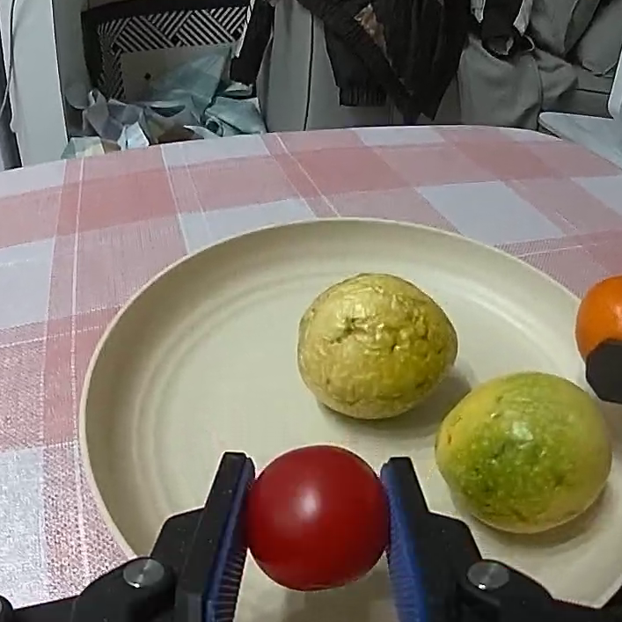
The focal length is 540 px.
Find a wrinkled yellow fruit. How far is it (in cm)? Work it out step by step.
Location: (377, 346)
Edges: (317, 401), (426, 293)
Size in the image = sqrt((426 - 317)^2 + (401 - 293)^2) = 153 px
True size: about 5.0 cm
Distance from the camera = focal length * true size / size in the image = 540 * 5.0 / 153 = 17.6 cm
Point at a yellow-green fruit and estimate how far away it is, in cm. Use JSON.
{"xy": [522, 451], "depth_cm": 13.2}
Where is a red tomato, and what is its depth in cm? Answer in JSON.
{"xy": [316, 515], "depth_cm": 10.1}
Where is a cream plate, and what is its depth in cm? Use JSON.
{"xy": [173, 396], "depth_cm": 19.3}
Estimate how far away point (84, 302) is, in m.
0.243
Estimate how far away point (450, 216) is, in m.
0.315
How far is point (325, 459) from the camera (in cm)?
11.0
